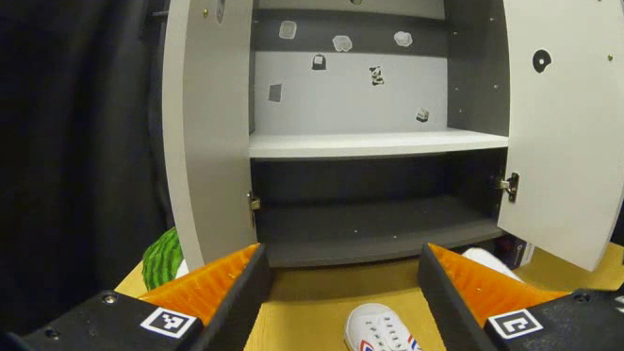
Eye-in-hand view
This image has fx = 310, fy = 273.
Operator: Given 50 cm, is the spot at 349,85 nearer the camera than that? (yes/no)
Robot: No
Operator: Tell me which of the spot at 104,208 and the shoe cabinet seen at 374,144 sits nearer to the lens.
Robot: The shoe cabinet seen at 374,144
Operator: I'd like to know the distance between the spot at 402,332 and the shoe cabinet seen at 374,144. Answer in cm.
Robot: 32.2 cm
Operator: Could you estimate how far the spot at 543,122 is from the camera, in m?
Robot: 0.352 m
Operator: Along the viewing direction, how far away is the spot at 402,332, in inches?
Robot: 13.9 in
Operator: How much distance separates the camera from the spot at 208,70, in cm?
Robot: 20.8 cm
